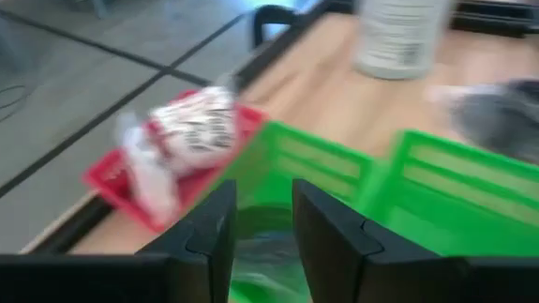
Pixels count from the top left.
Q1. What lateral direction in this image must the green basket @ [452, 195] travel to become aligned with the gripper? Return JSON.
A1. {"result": "left"}

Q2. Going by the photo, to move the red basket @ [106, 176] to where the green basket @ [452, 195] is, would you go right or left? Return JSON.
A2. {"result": "right"}

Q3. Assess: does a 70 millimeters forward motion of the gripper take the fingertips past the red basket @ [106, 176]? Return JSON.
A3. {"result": false}

